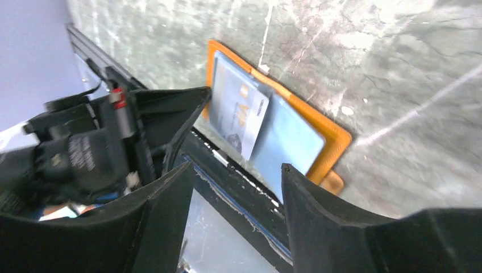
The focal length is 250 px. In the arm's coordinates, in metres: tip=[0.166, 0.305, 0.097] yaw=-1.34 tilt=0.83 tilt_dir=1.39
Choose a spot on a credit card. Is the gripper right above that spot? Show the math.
Credit card: pixel (238, 106)
Going straight down, the gripper lands at: (304, 123)
Gap right in the picture ≈ -0.071 m
Gap up in the picture ≈ -0.008 m (measured in the arm's xy plane; from this camera angle, the point appears above the landing spot)
Picture right, in the arm's axes = (cos(yaw), sin(yaw)) = (cos(-1.34), sin(-1.34)) = (0.229, -0.973)
Picture up, in the arm's axes = (-sin(yaw), cos(yaw)) = (0.973, 0.229)
Move = gap right × picture right + gap up × picture up = -0.071 × (0.229, -0.973) + (-0.008) × (0.973, 0.229) = (-0.024, 0.067) m
Target = tip + move = (0.166, 0.305) + (-0.024, 0.067) = (0.142, 0.372) m
Length of the move = √((-0.024)² + 0.067²) = 0.071 m
Lined up (within 0.02 m)? 0.071 ≥ 0.02, so no
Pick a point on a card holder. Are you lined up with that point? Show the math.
Card holder: pixel (335, 133)
Going straight down, the gripper lands at: (304, 123)
Gap right in the picture ≈ 0.023 m
Gap up in the picture ≈ -0.003 m
Picture right, in the arm's axes = (cos(yaw), sin(yaw)) = (cos(-1.34), sin(-1.34)) = (0.229, -0.973)
Picture up, in the arm's axes = (-sin(yaw), cos(yaw)) = (0.973, 0.229)
Move = gap right × picture right + gap up × picture up = 0.023 × (0.229, -0.973) + (-0.003) × (0.973, 0.229) = (0.002, -0.023) m
Target = tip + move = (0.166, 0.305) + (0.002, -0.023) = (0.168, 0.282) m
Length of the move = √(0.002² + (-0.023)²) = 0.023 m
Lined up (within 0.02 m)? 0.023 ≥ 0.02, so no
